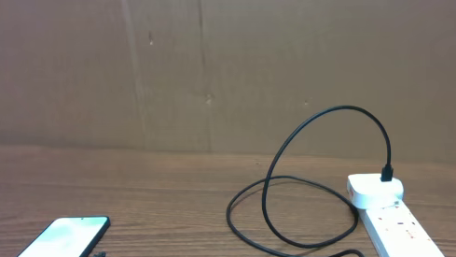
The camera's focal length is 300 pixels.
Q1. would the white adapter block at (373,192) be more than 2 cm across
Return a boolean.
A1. True

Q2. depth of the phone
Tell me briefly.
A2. 35.5 cm, roughly.

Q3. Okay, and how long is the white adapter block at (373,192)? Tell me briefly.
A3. Looks like 7.1 cm.

